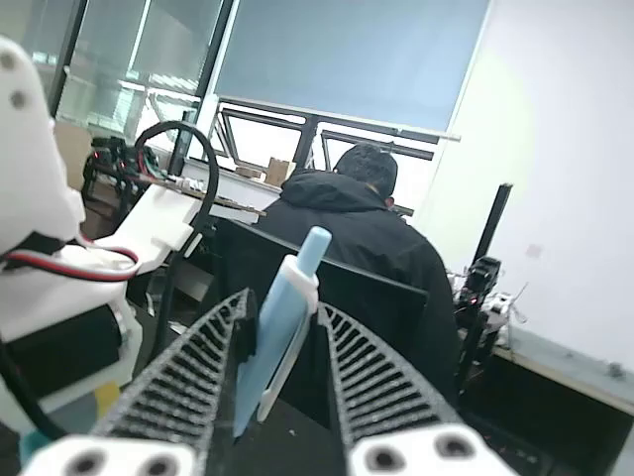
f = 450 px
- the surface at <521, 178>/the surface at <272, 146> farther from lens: the surface at <272, 146>
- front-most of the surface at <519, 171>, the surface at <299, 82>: the surface at <519, 171>
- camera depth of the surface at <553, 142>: 1.94 meters
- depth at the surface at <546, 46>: 2.00 meters
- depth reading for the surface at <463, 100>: 2.20 meters
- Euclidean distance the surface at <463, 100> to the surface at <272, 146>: 1.21 meters
